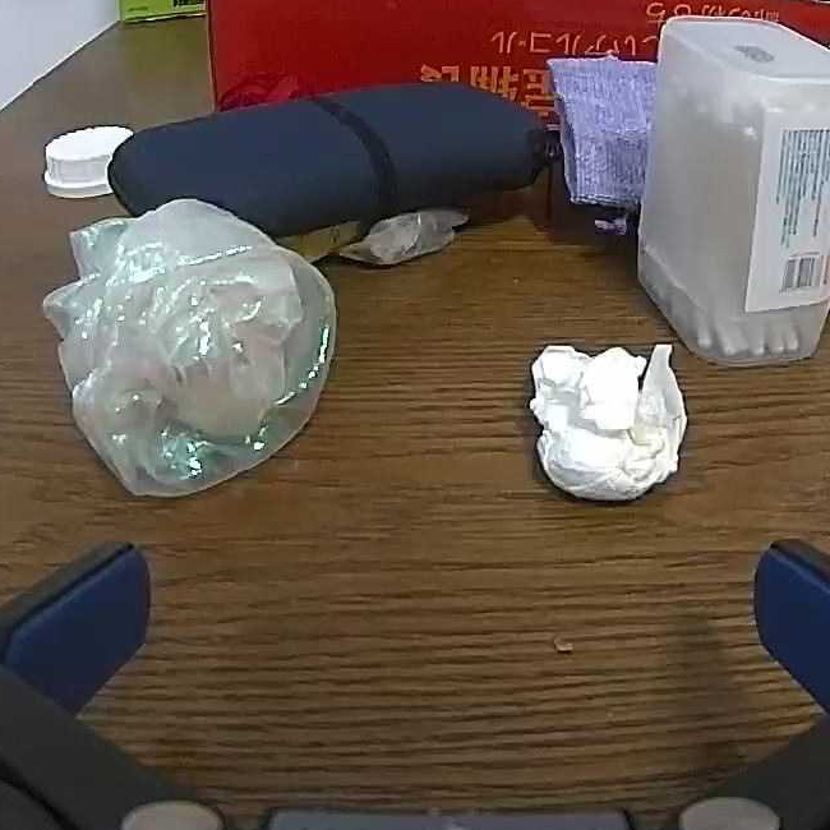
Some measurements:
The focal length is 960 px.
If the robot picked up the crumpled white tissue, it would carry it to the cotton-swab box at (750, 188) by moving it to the right in the frame.
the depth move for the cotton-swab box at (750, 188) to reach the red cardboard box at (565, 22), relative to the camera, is farther
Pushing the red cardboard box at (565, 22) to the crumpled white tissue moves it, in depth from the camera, closer
